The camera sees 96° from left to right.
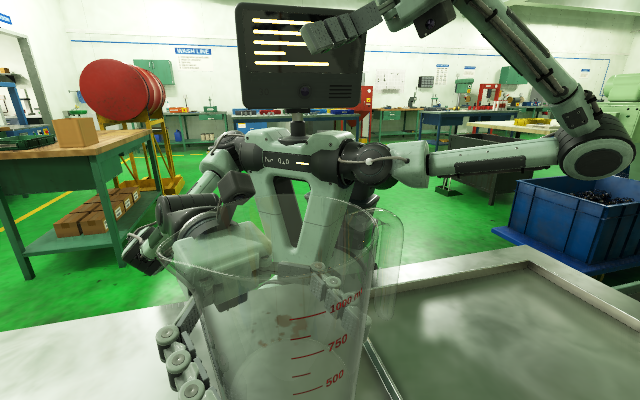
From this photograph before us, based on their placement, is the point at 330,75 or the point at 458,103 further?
the point at 458,103

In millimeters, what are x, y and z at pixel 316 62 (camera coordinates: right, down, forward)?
(-7, -281, 590)

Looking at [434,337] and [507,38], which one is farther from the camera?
[507,38]

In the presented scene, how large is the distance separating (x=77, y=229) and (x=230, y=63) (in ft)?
19.640

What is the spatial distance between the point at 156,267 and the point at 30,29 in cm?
697.3

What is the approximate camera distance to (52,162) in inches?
71.69

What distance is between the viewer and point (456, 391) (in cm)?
29.0

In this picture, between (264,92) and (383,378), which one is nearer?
(383,378)

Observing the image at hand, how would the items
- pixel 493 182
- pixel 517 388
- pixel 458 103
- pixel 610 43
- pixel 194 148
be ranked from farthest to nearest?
pixel 610 43 > pixel 458 103 > pixel 194 148 > pixel 493 182 > pixel 517 388

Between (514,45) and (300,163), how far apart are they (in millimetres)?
441

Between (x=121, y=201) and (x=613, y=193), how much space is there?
3.927m

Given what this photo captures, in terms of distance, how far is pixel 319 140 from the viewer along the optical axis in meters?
0.639

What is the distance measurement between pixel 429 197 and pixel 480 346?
3.329m

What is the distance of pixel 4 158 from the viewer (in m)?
1.670

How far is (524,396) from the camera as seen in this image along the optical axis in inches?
11.19

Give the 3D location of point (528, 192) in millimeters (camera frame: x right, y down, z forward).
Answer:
(1455, -52, 2017)

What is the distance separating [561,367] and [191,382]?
374 mm

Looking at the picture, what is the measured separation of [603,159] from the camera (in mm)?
424

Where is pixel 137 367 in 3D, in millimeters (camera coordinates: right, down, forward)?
(-204, 187, 323)

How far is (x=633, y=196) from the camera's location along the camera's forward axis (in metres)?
2.070

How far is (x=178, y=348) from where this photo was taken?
7.74 inches

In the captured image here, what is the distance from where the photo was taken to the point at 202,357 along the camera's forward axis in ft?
1.098

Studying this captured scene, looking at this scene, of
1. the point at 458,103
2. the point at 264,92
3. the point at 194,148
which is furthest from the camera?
the point at 458,103
